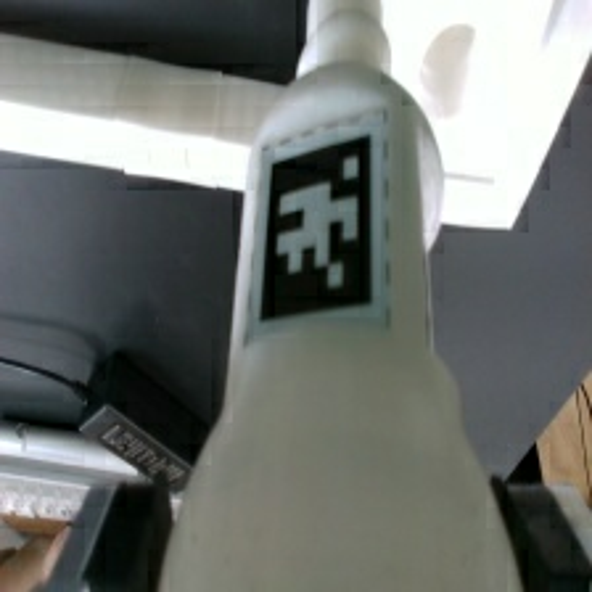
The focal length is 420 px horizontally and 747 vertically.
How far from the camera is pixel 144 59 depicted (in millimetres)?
236

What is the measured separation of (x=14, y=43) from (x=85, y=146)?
5.3cm

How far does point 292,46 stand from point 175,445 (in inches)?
10.63

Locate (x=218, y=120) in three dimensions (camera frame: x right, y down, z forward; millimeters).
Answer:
(-45, -52, 227)

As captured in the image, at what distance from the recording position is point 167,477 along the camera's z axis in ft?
1.403

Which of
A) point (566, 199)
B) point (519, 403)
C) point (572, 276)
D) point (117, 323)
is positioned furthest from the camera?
point (519, 403)

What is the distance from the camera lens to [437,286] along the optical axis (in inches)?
12.54

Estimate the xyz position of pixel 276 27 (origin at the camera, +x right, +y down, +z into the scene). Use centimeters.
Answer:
(-1.3, -7.9, 22.2)

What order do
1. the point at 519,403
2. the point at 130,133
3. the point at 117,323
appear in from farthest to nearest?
the point at 519,403, the point at 117,323, the point at 130,133

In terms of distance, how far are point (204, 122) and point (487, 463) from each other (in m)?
0.382

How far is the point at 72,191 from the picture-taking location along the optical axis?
28.9cm

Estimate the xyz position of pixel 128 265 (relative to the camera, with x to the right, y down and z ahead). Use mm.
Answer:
(-133, -11, 324)

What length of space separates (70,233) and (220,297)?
0.112 m

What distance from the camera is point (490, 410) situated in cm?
40.3

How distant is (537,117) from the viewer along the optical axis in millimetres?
202

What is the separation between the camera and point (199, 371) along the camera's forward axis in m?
0.395

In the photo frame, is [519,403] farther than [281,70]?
Yes

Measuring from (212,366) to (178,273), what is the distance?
80 mm

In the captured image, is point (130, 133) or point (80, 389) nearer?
point (130, 133)

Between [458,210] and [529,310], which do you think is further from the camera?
[529,310]

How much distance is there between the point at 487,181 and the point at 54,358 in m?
0.379

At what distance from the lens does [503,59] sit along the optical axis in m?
0.199

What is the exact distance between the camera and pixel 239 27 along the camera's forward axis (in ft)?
0.734
